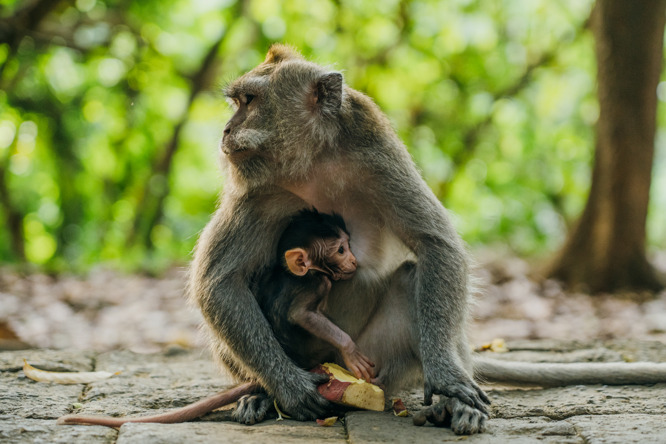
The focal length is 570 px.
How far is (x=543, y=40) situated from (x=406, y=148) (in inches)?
326

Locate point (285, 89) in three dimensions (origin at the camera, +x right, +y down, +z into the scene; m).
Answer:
(-0.25, -0.70, 2.99)

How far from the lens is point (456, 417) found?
2.48 meters

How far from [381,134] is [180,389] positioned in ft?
6.00

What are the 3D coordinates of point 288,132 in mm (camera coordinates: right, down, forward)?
(-227, -459, 2902)

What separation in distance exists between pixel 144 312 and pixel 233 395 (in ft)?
14.5

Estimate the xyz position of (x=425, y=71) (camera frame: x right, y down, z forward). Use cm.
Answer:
(168, -276, 1038)

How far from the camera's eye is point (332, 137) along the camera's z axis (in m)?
2.90

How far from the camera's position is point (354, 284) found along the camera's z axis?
3012 mm

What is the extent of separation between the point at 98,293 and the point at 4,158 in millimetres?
4233

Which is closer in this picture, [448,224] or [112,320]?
[448,224]

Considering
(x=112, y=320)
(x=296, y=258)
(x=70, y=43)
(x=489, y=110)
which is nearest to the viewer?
(x=296, y=258)

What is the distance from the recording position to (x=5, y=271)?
8914mm

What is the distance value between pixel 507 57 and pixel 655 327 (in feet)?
20.1

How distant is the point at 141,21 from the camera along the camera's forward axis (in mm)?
9219

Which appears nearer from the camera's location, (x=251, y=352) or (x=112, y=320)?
(x=251, y=352)

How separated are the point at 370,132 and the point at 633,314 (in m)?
4.73

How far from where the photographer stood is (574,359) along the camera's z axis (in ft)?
12.5

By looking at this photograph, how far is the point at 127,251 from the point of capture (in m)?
10.9

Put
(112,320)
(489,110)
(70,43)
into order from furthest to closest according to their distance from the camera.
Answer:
(489,110) > (70,43) > (112,320)

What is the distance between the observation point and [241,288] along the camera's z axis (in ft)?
9.59

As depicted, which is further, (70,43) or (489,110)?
(489,110)

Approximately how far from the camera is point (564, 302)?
6.87 m
